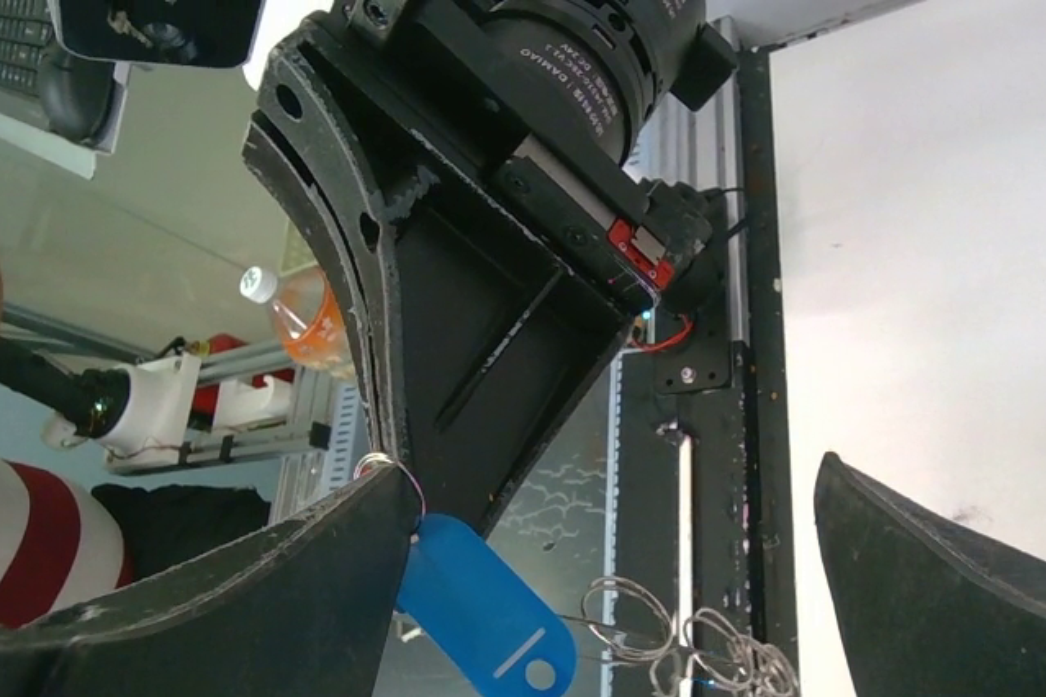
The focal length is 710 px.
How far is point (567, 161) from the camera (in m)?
0.166
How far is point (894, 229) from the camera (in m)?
0.583
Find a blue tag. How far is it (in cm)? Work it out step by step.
Pixel: (468, 601)
Edges: (446, 652), (521, 579)
Apparent size = √((521 - 446)² + (652 - 579)²) = 105 px
True size ≈ 2.0 cm
Depth = focal length × true size / apparent size = 710 × 2.0 / 105 = 13.5 cm
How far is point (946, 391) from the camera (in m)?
0.527
